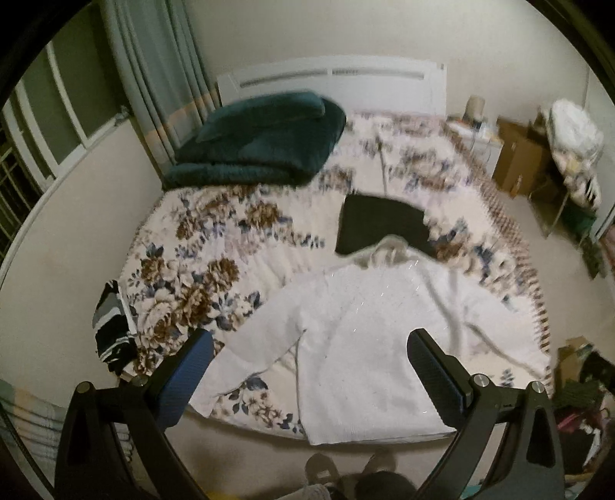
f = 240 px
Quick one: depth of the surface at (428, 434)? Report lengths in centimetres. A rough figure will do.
45cm from the camera.
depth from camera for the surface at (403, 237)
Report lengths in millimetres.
Around 767mm.
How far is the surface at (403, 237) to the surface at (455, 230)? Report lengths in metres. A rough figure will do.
My estimate is 0.25m.
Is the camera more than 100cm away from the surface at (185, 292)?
no
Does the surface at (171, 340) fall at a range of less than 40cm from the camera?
no
